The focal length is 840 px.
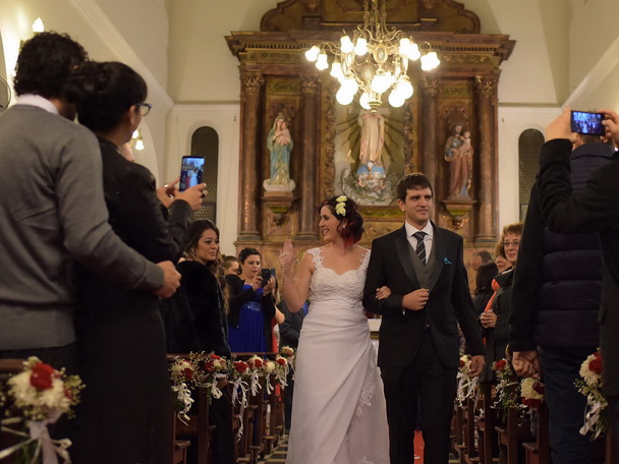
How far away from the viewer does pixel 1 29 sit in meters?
8.72

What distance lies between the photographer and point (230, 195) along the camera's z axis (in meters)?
14.9

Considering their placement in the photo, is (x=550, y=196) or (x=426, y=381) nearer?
(x=550, y=196)

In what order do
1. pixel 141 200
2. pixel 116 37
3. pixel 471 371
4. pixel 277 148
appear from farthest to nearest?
1. pixel 277 148
2. pixel 116 37
3. pixel 471 371
4. pixel 141 200

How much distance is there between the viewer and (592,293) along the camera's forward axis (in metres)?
3.28

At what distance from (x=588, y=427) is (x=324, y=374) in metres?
2.01

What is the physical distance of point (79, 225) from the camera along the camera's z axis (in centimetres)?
248

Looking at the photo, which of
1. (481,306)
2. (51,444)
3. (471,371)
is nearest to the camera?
(51,444)

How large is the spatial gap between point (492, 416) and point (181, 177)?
3.43 m

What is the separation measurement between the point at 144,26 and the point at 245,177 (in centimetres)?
289

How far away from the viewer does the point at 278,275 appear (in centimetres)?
1375

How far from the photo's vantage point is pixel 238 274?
317 inches

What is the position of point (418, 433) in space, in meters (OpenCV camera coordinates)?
(1.21, 2.24, 9.23)

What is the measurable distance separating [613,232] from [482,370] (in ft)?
8.95

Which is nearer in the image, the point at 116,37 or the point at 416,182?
the point at 416,182

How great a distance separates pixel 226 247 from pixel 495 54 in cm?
580

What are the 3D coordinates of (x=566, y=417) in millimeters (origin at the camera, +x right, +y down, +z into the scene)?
(1042, 754, 3326)

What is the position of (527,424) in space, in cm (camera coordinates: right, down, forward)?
(127, 112, 478)

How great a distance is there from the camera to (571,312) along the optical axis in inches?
129

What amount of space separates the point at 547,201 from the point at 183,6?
13.5 meters

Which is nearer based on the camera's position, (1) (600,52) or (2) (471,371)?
(2) (471,371)

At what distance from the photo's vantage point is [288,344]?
30.2 ft

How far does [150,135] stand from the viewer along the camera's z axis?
564 inches
